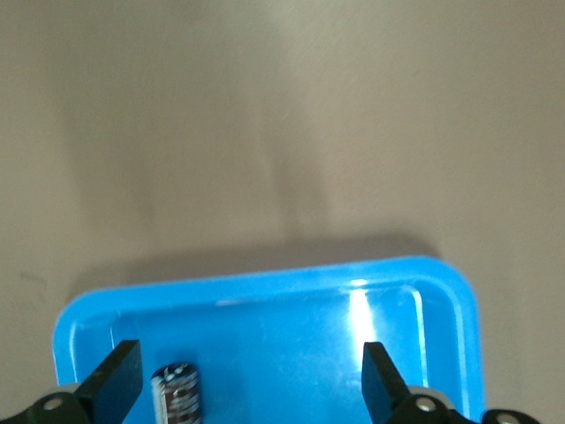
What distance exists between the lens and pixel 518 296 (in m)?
0.25

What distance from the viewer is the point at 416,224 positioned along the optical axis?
0.25m

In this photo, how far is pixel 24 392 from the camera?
261 millimetres

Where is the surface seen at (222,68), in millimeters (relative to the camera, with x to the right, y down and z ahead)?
(-40, -95, 248)

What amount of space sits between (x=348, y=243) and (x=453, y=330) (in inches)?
3.26

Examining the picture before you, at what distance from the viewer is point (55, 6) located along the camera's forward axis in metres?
0.25

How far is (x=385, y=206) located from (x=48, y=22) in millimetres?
257

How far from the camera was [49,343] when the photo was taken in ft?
0.85

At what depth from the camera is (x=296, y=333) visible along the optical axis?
25.4 cm

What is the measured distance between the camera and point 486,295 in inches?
10.01

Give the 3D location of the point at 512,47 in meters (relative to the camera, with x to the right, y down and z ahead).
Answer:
(0.149, -0.106, 0.246)

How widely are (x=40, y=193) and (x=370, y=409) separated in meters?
0.25

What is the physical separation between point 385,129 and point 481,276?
0.12m

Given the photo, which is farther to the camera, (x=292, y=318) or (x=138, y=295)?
(x=292, y=318)

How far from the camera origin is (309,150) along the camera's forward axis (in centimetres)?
25.0

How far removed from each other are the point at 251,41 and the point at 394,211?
0.482ft

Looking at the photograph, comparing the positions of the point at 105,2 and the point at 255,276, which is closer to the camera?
the point at 255,276

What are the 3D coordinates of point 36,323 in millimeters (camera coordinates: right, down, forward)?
(-175, 79, 259)

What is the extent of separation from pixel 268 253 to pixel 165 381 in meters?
0.10

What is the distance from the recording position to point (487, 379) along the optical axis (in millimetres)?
257

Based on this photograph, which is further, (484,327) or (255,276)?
(484,327)
